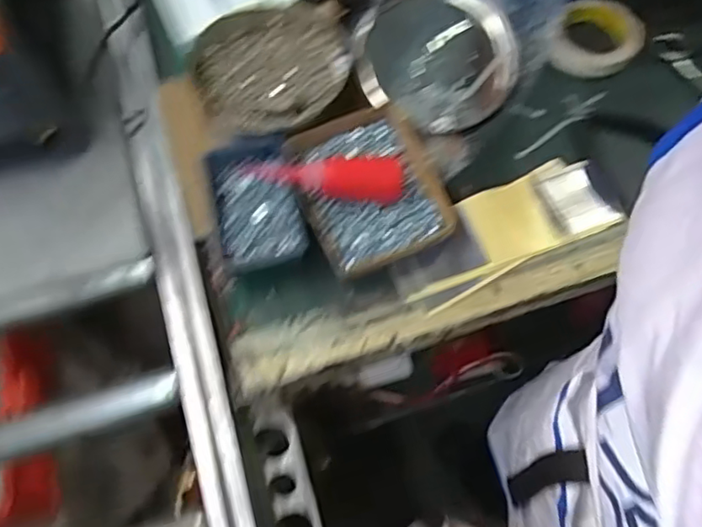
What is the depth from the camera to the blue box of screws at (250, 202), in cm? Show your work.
Opposite edges: (239, 138), (270, 265)
Actual size across the view: about 14.0 cm
Size in the image = sqrt((270 - 239)^2 + (265 - 138)^2) = 131 px
Focal length: about 590 px
Depth = focal length * actual size / size in the image = 590 * 14.0 / 131 = 63.1 cm
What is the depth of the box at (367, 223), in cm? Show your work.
Opposite edges: (339, 117), (402, 258)
Actual size across the view: about 16.9 cm
Size in the image = sqrt((402 - 339)^2 + (258 - 117)^2) = 154 px
Depth = focal length * actual size / size in the image = 590 * 16.9 / 154 = 64.7 cm
